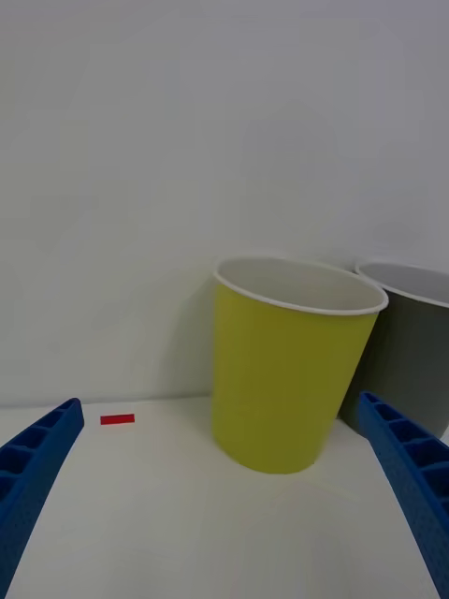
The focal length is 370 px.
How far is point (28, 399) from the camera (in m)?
0.506
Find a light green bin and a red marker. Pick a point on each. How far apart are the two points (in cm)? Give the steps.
Light green bin: pixel (285, 373), depth ≈ 38.6 cm
Red marker: pixel (117, 419), depth ≈ 50.3 cm
Offset in the image plane ≈ 22.8 cm
Depth offset = 50.3 − 38.6 = 11.7 cm
Total distance = √(offset in the image plane² + depth offset²) = √(22.8² + 11.7²) = 25.6 cm
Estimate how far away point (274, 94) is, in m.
0.456
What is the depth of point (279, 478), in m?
0.441
